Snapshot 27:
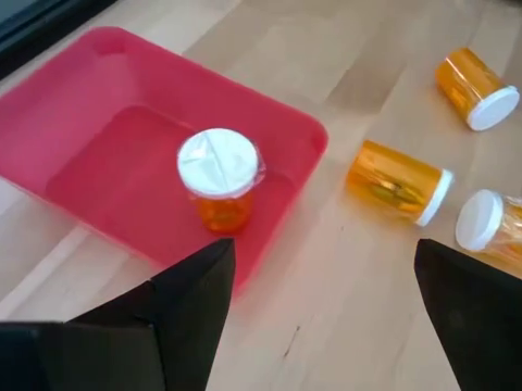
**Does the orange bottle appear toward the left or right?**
Right.

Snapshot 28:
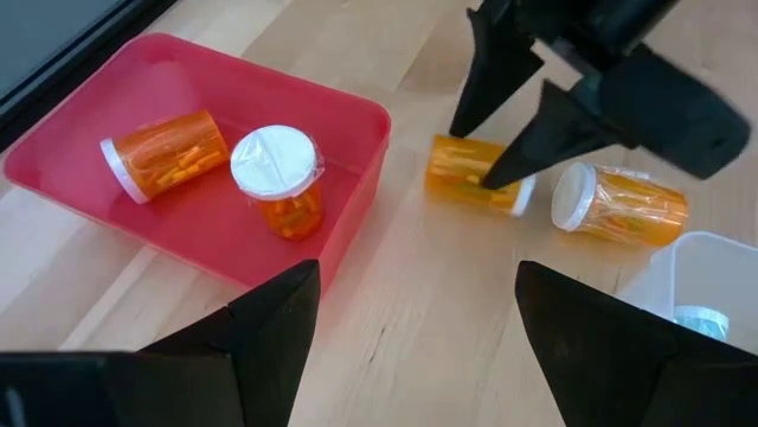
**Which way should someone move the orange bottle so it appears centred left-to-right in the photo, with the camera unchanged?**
Right.

